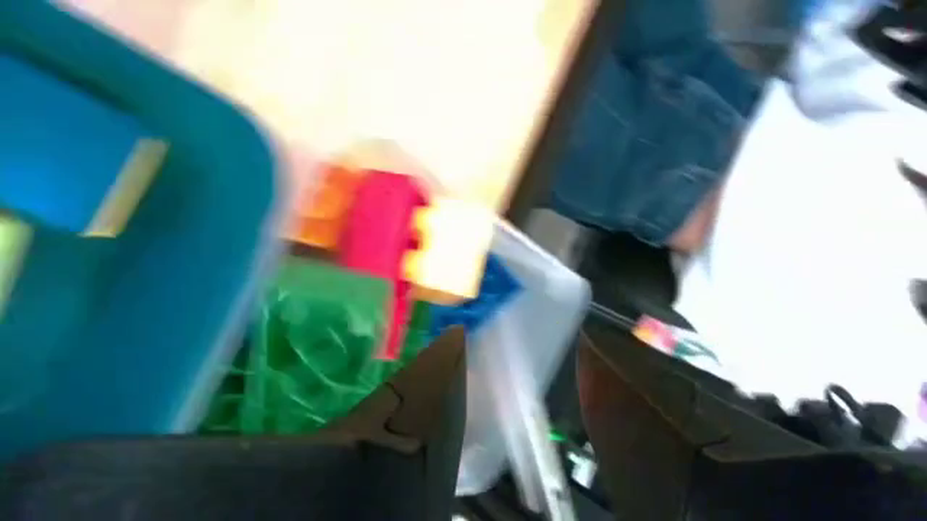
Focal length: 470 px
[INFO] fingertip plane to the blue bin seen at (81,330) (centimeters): 3.5
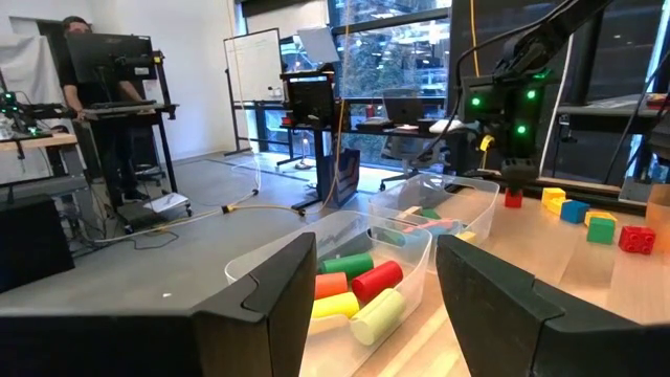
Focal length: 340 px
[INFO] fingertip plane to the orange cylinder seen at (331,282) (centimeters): 22.5
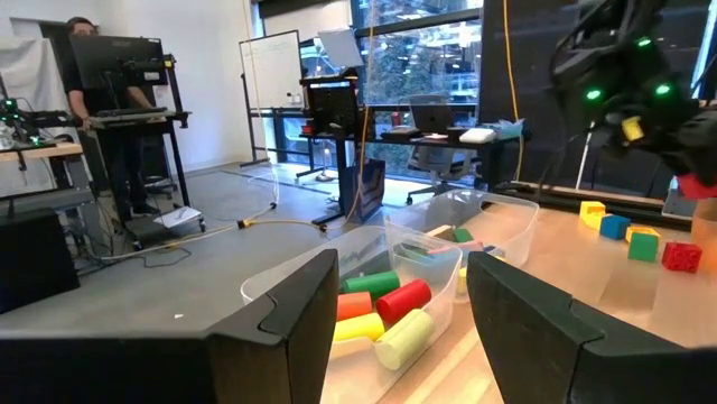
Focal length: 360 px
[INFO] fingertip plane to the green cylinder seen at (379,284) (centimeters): 25.9
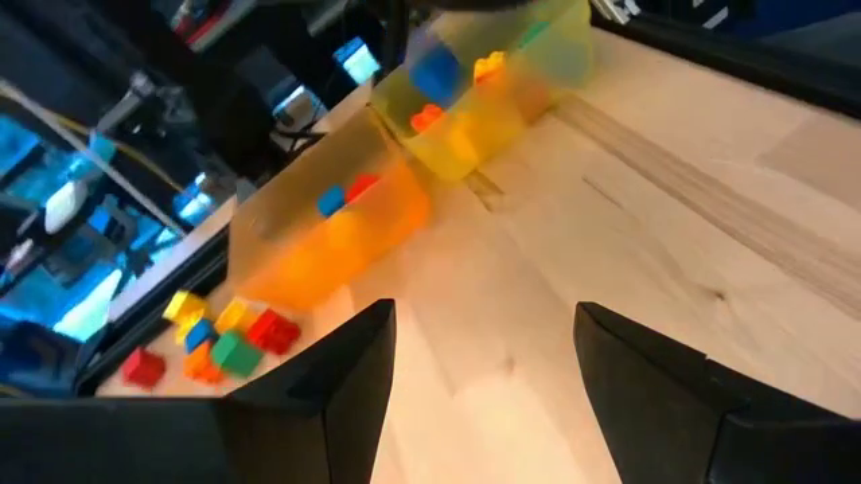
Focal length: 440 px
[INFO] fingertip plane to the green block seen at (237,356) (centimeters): 23.4
